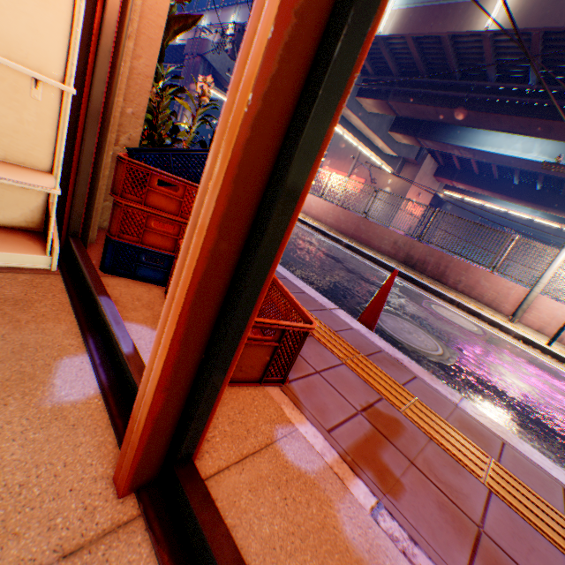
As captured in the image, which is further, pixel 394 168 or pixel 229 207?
pixel 394 168

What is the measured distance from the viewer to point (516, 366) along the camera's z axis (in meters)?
4.78

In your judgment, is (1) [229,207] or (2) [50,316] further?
(2) [50,316]

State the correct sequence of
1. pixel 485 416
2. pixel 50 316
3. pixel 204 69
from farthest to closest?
pixel 204 69, pixel 485 416, pixel 50 316

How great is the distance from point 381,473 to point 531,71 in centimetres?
1769

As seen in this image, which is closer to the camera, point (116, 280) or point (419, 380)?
point (116, 280)

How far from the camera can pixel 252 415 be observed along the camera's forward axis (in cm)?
132

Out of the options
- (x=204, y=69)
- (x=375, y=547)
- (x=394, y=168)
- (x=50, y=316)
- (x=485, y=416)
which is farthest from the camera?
(x=394, y=168)

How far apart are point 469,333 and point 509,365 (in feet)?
3.38

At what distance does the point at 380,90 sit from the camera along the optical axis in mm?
17438

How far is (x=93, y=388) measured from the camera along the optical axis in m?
1.12

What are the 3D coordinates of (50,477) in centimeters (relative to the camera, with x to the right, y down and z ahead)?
(-67, 57, 82)

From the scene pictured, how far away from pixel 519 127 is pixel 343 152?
22546 millimetres

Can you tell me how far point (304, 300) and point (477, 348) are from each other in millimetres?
3778

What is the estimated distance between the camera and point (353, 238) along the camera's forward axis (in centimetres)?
1221

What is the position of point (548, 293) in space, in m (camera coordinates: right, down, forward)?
(7.52, 0.31, 7.98)

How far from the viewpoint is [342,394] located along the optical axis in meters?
1.75

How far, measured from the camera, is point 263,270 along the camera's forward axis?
68 centimetres

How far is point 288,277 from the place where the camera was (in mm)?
3508

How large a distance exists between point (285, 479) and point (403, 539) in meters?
0.49

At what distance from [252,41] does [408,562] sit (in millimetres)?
1580

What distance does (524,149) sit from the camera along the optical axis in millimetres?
17109

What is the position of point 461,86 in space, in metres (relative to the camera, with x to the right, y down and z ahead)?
(9.33, -10.21, 14.75)
